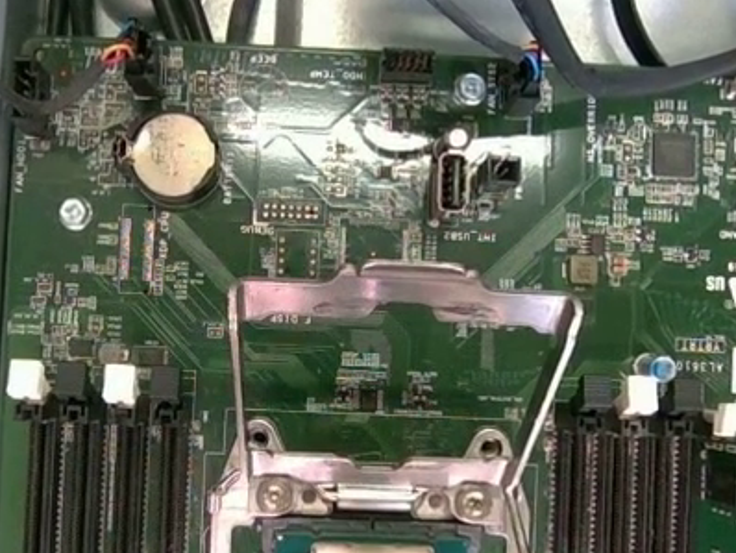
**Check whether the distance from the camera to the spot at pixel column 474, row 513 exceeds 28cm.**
no

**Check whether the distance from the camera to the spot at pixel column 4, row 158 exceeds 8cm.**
yes

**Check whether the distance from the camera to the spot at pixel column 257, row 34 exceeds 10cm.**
yes

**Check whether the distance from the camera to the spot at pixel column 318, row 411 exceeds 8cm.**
yes

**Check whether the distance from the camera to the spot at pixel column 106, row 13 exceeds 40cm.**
no

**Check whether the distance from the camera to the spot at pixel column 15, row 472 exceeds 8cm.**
yes

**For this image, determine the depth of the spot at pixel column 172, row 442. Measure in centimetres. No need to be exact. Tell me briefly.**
That's 17cm.

